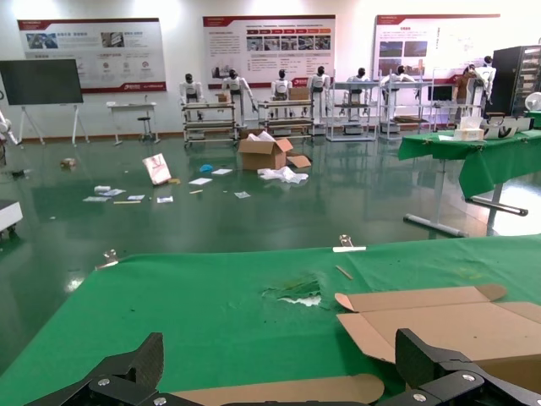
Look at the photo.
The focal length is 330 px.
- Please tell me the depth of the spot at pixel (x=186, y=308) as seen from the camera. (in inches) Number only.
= 22.0
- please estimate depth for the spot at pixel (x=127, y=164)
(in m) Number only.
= 4.932
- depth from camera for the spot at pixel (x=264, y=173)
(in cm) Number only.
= 432.4
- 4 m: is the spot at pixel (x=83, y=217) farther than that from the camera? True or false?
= false
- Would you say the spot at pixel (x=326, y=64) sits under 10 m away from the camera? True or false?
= true
